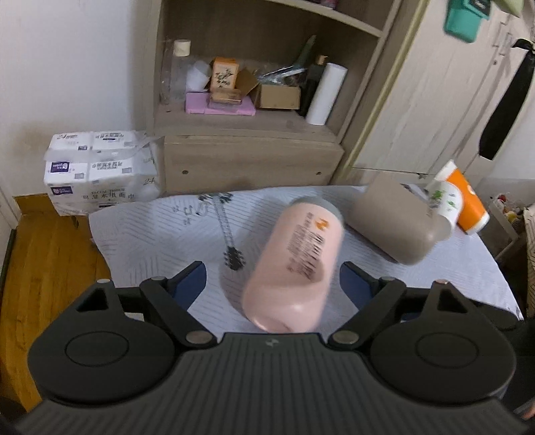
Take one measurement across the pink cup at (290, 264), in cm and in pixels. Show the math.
Actual size ≈ 5.6 cm
Endpoints: (260, 255), (332, 277)
Apparent size = √((332 − 260)² + (277 − 255)²) = 75 px
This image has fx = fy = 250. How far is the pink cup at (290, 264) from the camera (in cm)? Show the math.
Depth = focal length × actual size ÷ apparent size = 250 × 5.6 ÷ 75 = 18.7 cm
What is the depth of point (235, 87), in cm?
64.9
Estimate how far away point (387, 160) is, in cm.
66.7
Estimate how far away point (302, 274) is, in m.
0.16
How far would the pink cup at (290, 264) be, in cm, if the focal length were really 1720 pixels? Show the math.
Depth = focal length × actual size ÷ apparent size = 1720 × 5.6 ÷ 75 = 128.4 cm
